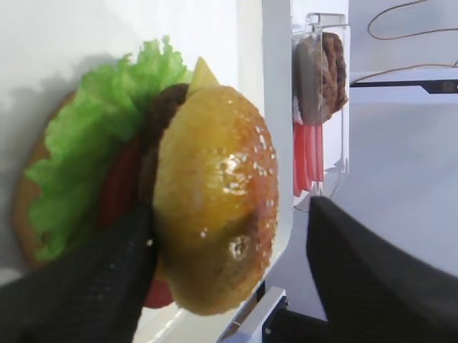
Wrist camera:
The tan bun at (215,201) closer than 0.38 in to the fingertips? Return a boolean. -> false
